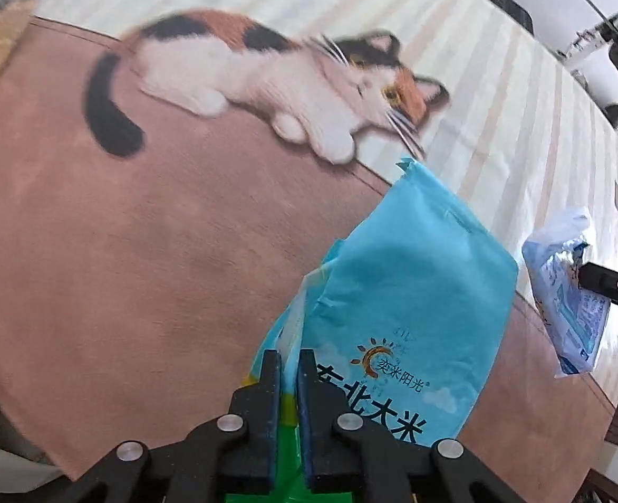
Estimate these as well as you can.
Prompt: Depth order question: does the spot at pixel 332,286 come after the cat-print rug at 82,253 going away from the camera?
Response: no

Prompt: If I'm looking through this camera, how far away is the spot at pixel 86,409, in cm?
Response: about 17.0 centimetres

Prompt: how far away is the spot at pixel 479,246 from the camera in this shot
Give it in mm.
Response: about 153 millimetres

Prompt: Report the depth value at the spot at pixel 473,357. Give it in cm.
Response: about 13.6 centimetres

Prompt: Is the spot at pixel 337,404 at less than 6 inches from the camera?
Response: yes

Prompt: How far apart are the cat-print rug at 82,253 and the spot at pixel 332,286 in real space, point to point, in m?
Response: about 0.183 metres

